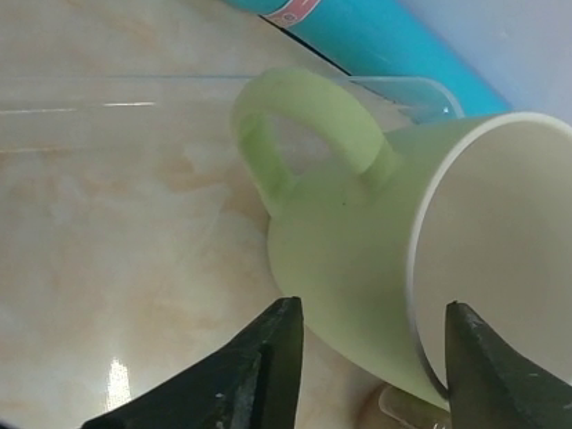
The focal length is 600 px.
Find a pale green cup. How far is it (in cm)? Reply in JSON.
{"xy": [459, 209], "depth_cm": 19.4}
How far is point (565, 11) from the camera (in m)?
0.209
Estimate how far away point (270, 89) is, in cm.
14.4
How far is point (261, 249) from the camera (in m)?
0.223
